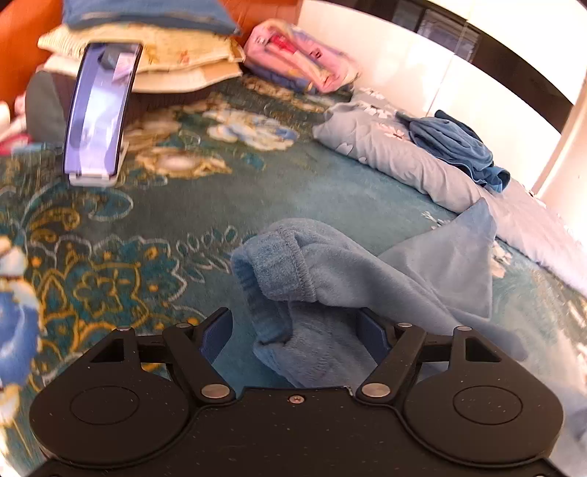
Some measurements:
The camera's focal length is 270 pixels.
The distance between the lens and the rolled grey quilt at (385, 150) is 48 cm.
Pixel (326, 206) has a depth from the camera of 36 cm.
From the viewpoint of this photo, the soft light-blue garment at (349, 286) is 14 cm away.
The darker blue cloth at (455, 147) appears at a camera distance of 58 cm.
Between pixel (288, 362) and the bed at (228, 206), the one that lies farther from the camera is the bed at (228, 206).
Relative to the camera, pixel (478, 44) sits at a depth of 264 cm.
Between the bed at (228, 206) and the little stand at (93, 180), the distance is 17 cm.
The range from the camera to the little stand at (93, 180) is 24 cm.
